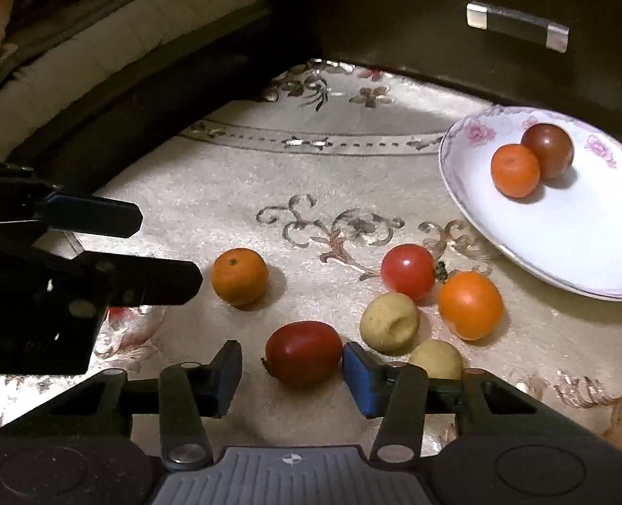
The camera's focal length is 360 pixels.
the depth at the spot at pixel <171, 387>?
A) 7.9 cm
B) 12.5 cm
A
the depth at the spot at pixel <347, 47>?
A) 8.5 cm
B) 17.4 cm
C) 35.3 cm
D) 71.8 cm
C
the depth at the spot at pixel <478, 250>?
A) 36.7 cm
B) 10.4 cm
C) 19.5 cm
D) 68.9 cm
C
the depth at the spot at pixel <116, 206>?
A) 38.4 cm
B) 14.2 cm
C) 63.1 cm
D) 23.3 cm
B
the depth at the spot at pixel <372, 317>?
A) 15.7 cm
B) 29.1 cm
A
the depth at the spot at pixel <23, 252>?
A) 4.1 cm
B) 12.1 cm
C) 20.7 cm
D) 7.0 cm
D
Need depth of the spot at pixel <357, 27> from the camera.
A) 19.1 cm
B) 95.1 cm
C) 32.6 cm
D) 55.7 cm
C
